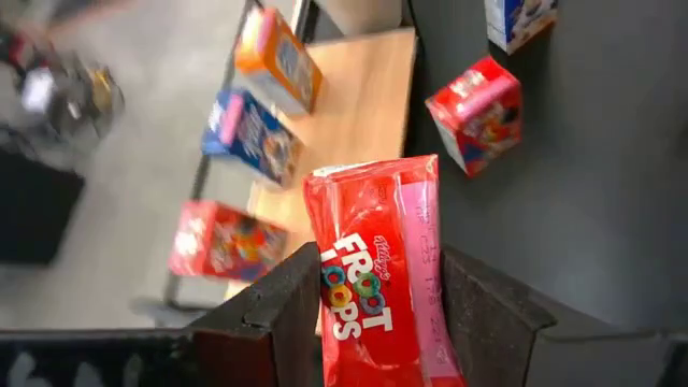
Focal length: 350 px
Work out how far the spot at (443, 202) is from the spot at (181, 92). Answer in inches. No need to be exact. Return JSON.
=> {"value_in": 87}
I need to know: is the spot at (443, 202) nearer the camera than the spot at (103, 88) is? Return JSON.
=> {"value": true}
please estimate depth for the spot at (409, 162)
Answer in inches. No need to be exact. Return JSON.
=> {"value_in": 4}
